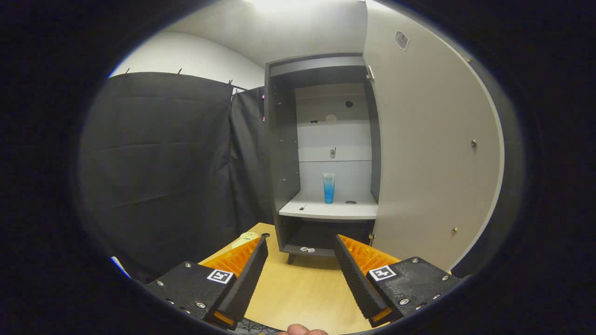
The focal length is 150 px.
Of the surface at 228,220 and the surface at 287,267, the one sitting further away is the surface at 228,220.
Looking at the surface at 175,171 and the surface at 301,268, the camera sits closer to the surface at 301,268.
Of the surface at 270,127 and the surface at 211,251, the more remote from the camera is the surface at 211,251.
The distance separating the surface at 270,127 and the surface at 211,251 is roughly 114.9 centimeters.
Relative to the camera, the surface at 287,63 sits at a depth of 42.8 centimeters.
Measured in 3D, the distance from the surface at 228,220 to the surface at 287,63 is 123.0 centimeters.
